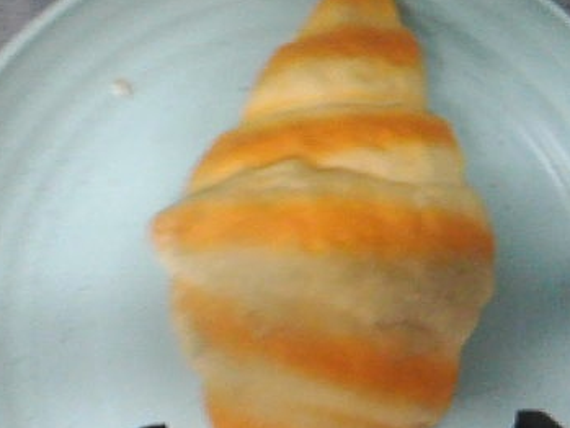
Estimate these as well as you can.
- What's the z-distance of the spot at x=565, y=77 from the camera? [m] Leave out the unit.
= 0.221
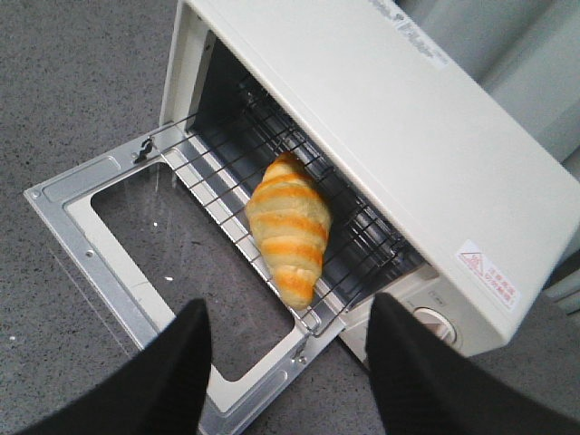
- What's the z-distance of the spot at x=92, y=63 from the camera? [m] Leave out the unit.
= 0.547
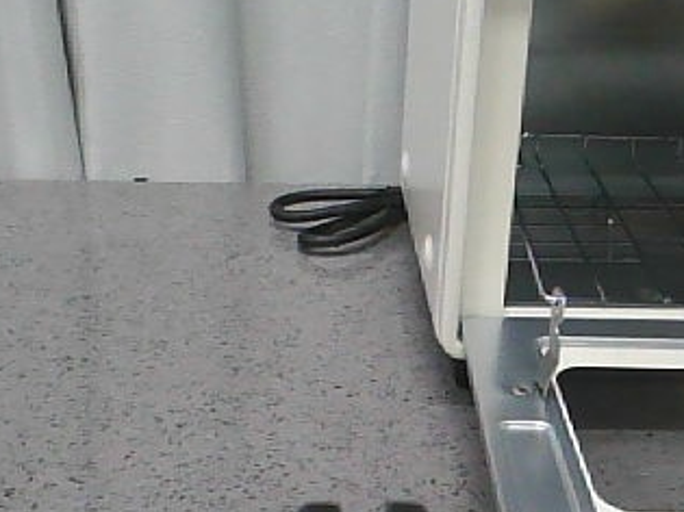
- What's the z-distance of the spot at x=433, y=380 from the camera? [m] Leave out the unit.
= 0.478
